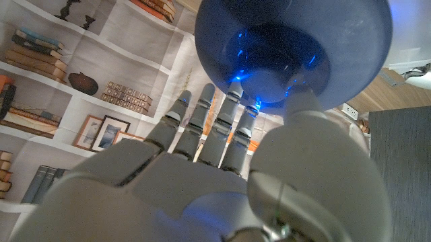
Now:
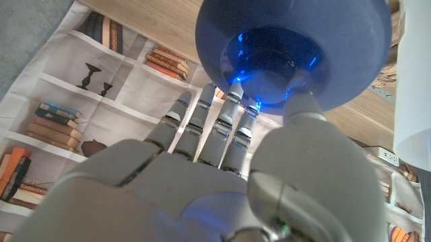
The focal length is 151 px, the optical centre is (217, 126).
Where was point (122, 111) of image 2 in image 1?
[108, 47]
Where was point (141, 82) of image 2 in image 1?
[126, 19]
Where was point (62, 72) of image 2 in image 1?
out of view
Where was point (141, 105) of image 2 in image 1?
[127, 43]
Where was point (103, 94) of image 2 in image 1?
[86, 27]
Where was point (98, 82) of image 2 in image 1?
[79, 14]
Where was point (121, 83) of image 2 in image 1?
[104, 18]
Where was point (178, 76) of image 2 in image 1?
[164, 17]
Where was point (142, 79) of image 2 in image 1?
[127, 16]
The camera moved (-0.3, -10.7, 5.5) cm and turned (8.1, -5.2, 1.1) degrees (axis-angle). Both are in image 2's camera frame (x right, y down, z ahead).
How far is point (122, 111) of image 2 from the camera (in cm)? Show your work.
Match in image 1: (108, 47)
Lens distortion: small, but non-square pixels can throw off triangulation
Depth by eye ≈ 47.0 cm
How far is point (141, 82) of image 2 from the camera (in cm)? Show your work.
Match in image 1: (126, 19)
Lens distortion: small, but non-square pixels can throw off triangulation
Depth by eye ≈ 50.3 cm
